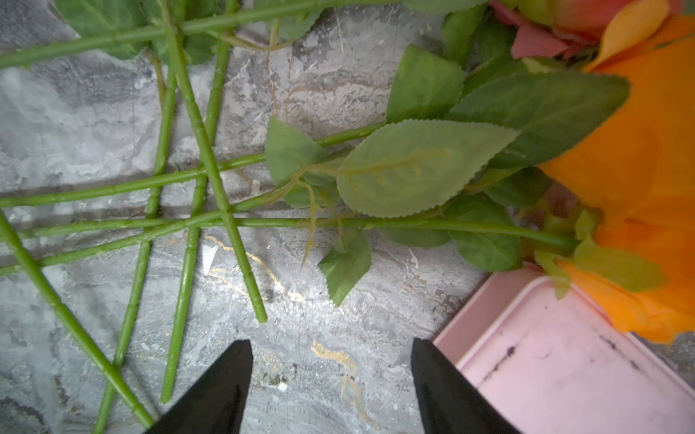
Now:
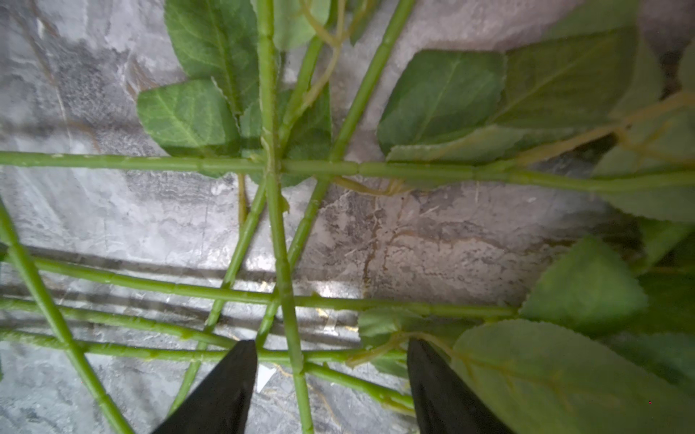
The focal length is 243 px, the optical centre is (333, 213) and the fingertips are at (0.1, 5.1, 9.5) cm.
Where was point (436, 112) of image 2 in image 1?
out of view
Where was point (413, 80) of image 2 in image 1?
out of view
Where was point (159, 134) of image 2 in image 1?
[76, 21]
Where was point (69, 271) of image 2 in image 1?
[16, 202]
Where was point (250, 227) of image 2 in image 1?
[169, 103]
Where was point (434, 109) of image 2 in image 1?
out of view
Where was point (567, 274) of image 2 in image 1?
[407, 72]
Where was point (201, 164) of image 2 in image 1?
[114, 36]
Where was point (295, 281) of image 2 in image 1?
[217, 150]
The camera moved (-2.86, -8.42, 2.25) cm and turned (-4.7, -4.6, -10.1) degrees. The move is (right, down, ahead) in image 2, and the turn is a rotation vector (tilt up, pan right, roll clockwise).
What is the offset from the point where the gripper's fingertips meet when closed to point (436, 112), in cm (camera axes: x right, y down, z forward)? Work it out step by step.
Match in image 1: out of view, so can't triangulate
Depth ≈ 8.0 cm
Right of the camera ≈ 3.4 cm
Down from the camera ≈ -3.1 cm
From the fingertips = (right, down, depth) - fingertips = (3.4, -3.1, 8.0) - (0.1, 5.1, 9.5) = (3.3, -8.2, -1.5) cm
Between the fingers? no
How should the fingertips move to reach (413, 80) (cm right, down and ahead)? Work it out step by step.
Match in image 1: out of view, so can't triangulate
Depth ≈ 8.1 cm
Right of the camera ≈ 2.7 cm
Down from the camera ≈ -4.2 cm
From the fingertips = (right, down, depth) - fingertips = (2.7, -4.2, 8.1) - (0.1, 5.1, 9.5) = (2.6, -9.3, -1.4) cm
Between the fingers? no
